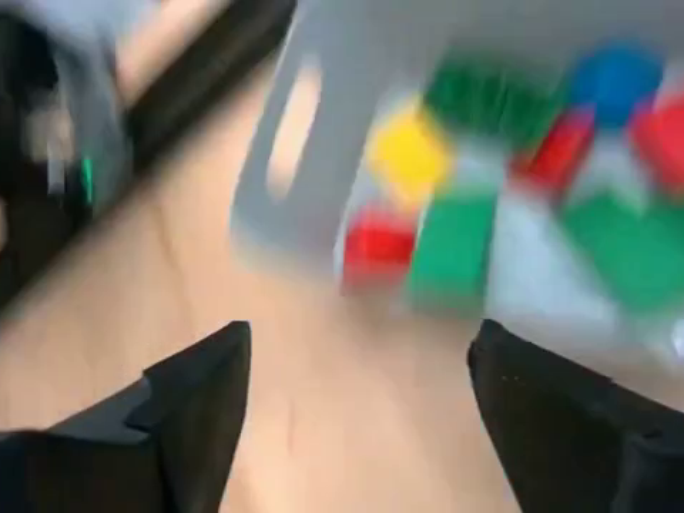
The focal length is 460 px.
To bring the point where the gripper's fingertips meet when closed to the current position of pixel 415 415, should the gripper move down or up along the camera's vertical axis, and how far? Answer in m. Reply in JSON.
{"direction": "down", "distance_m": 0.055}

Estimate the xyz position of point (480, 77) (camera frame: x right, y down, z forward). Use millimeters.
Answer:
(68, -89, 232)

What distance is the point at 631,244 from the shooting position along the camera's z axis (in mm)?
177

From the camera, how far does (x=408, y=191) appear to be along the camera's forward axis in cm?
24.4

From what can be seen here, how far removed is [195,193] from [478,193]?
206mm

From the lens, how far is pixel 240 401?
8.9cm

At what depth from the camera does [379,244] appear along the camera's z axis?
22.6cm

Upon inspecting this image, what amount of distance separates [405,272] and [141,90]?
287 millimetres

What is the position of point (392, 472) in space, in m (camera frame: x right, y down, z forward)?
(0.023, 0.099, 0.212)

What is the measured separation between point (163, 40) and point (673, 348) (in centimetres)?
43.2

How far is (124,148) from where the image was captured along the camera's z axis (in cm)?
34.4

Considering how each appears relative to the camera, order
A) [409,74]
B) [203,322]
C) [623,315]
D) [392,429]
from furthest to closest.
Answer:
1. [203,322]
2. [409,74]
3. [392,429]
4. [623,315]

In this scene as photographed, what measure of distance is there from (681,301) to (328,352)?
0.154 m

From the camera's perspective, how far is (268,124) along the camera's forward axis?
0.689 feet

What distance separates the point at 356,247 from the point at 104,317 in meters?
0.231

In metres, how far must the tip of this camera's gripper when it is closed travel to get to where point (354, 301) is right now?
0.139

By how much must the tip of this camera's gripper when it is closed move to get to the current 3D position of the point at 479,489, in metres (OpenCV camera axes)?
(0.052, 0.078, 0.084)

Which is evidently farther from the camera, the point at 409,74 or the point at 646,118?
the point at 409,74

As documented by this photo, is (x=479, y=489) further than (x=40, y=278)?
No

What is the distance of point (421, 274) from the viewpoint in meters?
0.209

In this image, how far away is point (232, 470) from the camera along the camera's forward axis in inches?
9.84

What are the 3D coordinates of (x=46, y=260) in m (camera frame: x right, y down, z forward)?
(-0.245, 0.003, 0.368)

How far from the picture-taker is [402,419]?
0.713 ft

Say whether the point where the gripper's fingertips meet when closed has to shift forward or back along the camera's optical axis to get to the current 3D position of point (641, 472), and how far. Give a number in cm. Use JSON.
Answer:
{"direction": "back", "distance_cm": 5.1}

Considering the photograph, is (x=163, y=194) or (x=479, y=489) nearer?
(x=479, y=489)

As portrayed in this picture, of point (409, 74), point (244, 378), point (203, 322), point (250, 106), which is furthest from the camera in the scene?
point (250, 106)

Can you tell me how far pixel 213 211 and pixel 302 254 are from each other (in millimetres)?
122
